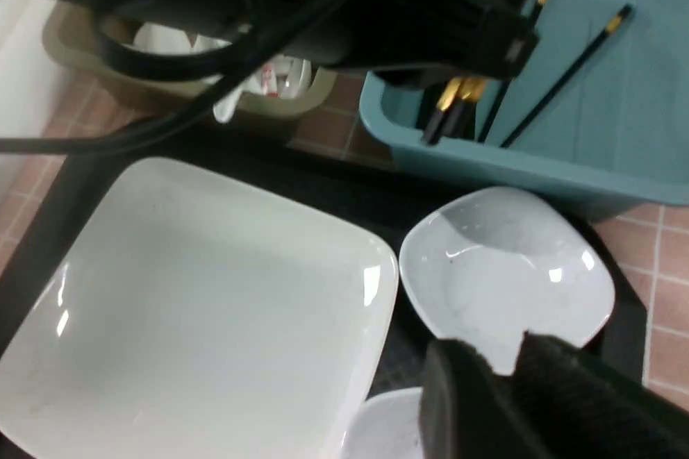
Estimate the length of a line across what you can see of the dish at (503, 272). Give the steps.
True size: about 12.8 cm
Opposite edges: (428, 327), (579, 235)
Apparent size = sqrt((579 - 428)^2 + (327 - 235)^2) = 177 px
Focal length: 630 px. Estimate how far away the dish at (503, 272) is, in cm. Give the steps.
Depth = focal length * true size / apparent size = 630 * 12.8 / 177 = 45.6 cm
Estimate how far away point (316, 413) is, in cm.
42.6
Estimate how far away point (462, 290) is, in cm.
46.2
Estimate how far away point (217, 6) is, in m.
0.205
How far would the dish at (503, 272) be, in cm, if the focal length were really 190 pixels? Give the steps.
Depth = focal length * true size / apparent size = 190 * 12.8 / 177 = 13.7 cm
